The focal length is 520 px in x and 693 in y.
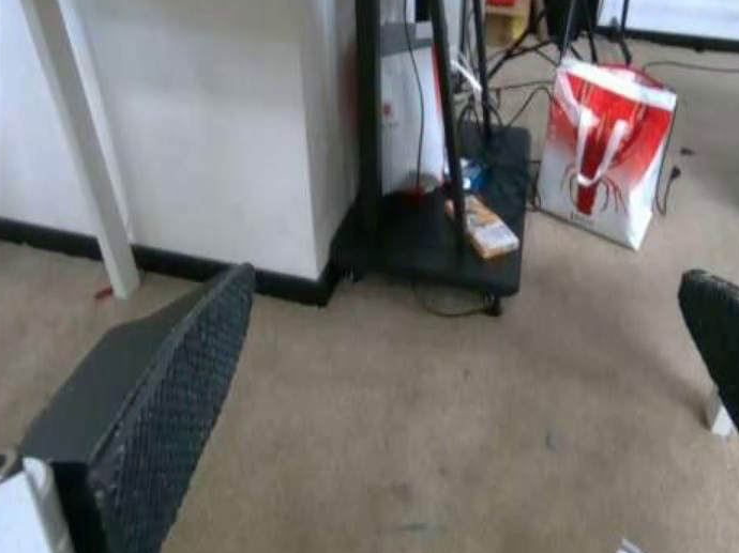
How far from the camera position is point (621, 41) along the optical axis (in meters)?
2.25

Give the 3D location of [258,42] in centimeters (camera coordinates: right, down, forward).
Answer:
(-19.5, -31.1, 93.3)

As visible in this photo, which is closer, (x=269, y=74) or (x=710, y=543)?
(x=710, y=543)

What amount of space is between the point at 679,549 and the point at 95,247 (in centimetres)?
126.6

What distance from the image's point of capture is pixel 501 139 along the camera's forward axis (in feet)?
4.96

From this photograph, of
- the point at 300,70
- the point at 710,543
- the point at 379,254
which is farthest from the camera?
the point at 379,254

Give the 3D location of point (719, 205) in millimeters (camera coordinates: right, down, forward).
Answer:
(1021, -154, 1423)

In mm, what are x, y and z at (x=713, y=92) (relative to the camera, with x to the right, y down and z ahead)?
(1463, -588, 2063)

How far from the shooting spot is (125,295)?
1193 millimetres

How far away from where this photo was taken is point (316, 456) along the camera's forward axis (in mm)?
884

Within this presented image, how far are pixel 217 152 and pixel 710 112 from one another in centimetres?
187.1

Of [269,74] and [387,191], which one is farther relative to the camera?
[387,191]

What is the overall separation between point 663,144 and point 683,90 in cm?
117.0

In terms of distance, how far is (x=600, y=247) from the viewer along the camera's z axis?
4.209ft

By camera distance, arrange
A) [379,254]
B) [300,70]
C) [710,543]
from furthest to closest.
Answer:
[379,254] → [300,70] → [710,543]

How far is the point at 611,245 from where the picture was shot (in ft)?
4.21

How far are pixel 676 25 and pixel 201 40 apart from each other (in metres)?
2.51

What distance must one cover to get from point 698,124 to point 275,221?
163.9 cm

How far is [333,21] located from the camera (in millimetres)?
1019

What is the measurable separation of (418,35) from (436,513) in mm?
800

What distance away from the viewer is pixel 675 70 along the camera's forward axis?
2.26 m

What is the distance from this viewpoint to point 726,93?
2.06m
